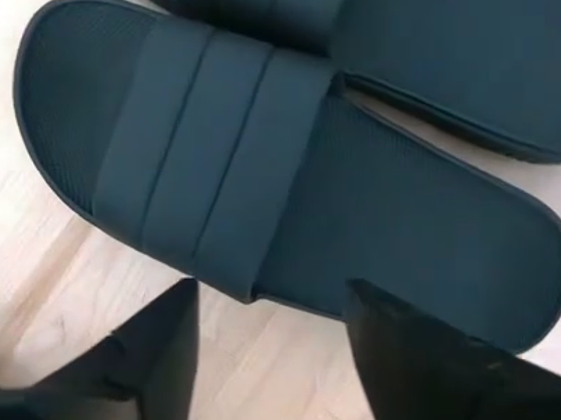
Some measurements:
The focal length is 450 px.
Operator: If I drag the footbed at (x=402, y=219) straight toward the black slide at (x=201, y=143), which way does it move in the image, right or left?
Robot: left
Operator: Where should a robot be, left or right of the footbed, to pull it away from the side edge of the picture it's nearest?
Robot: left
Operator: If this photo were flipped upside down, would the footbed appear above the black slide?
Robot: yes
